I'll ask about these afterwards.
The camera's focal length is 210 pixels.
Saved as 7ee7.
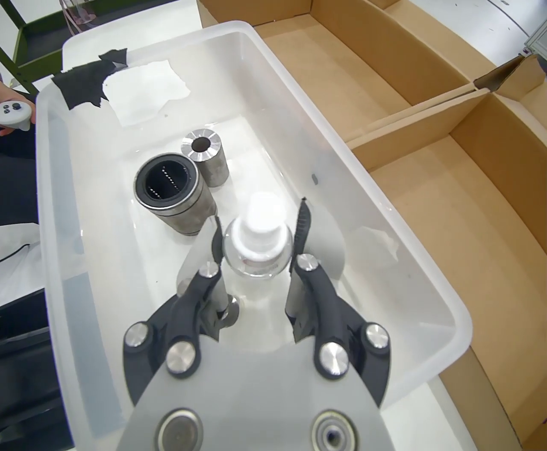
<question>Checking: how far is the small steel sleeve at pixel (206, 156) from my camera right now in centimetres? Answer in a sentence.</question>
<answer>The camera is separated from the small steel sleeve at pixel (206, 156) by 18.8 cm.</answer>
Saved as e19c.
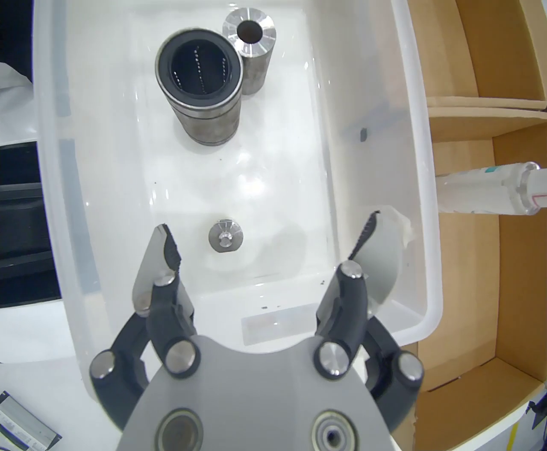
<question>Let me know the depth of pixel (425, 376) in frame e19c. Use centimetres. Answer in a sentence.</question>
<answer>Relative to the camera, pixel (425, 376) in frame e19c sits at a depth of 23.4 cm.</answer>
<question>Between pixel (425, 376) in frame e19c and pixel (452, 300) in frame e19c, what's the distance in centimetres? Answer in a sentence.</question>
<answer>A straight line from pixel (425, 376) in frame e19c to pixel (452, 300) in frame e19c would be 10.1 cm long.</answer>
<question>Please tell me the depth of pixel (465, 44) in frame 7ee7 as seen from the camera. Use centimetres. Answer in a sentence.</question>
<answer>The distance between the lens and pixel (465, 44) in frame 7ee7 is 32.7 cm.</answer>
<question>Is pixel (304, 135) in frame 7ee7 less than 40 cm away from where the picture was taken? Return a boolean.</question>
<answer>True</answer>
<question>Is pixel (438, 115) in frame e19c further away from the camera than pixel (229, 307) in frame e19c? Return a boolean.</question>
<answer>False</answer>
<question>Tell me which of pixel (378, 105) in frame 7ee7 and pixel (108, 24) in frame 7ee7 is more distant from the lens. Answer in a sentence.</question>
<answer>In terms of distance to the camera, between pixel (378, 105) in frame 7ee7 and pixel (108, 24) in frame 7ee7 the larger belongs to pixel (108, 24) in frame 7ee7.</answer>
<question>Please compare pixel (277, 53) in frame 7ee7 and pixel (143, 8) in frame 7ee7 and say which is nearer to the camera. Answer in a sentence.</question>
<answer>From the camera's viewpoint, the closer of pixel (277, 53) in frame 7ee7 and pixel (143, 8) in frame 7ee7 is pixel (277, 53) in frame 7ee7.</answer>
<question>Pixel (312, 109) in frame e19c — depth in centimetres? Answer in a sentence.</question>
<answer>Pixel (312, 109) in frame e19c is at a depth of 19.9 cm.</answer>
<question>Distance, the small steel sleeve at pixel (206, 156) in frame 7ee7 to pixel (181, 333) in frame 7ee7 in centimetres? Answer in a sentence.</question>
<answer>The distance of the small steel sleeve at pixel (206, 156) in frame 7ee7 from pixel (181, 333) in frame 7ee7 is about 15.7 cm.</answer>
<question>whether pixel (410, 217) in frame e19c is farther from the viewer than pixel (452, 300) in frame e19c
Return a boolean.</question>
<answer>False</answer>
